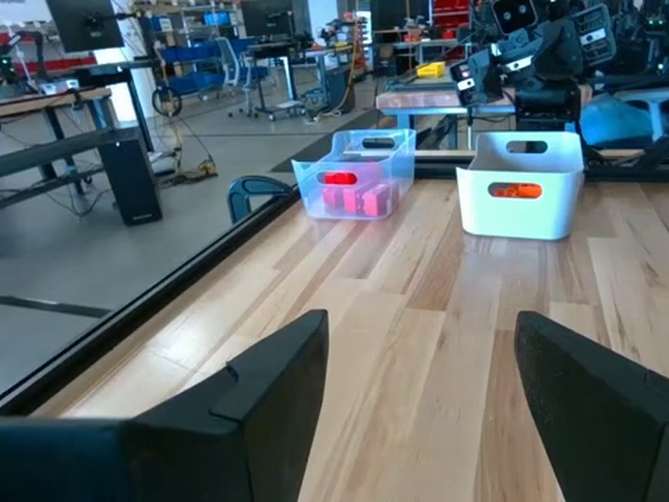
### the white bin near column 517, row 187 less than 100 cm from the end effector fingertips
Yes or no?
yes

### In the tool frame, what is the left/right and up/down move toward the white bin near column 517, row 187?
right by 13.0 cm and down by 4.4 cm

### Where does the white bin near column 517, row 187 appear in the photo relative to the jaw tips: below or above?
above

